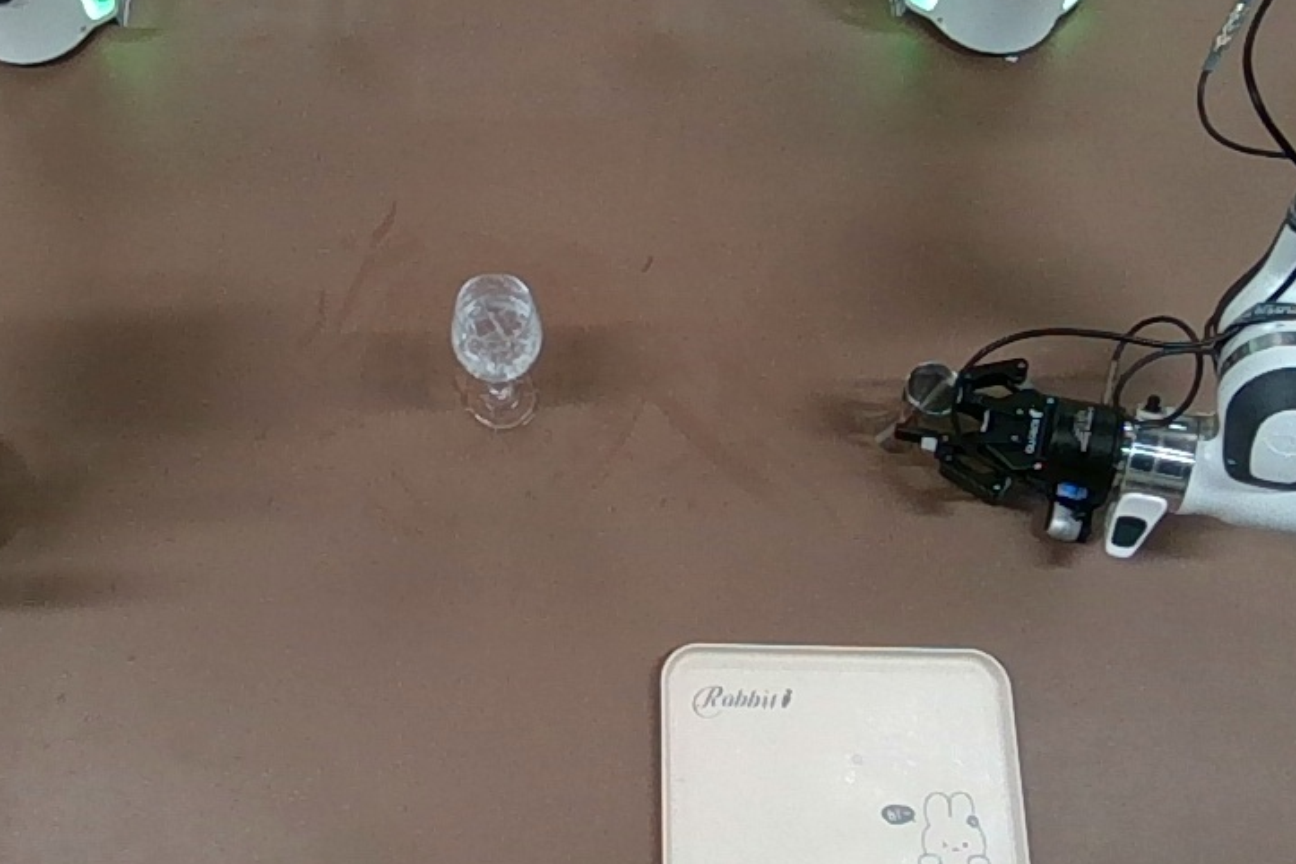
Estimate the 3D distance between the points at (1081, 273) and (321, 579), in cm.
81.0
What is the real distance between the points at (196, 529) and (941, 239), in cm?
79.2
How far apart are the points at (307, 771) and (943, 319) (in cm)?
74.0
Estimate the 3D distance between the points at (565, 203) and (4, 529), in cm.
63.7
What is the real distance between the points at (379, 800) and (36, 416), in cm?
49.9
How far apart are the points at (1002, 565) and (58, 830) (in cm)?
87.1
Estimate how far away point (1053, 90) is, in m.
1.256
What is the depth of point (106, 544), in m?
1.105
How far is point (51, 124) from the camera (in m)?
1.271
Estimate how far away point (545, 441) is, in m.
1.130
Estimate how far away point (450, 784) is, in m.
1.023
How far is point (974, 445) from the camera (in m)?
1.025
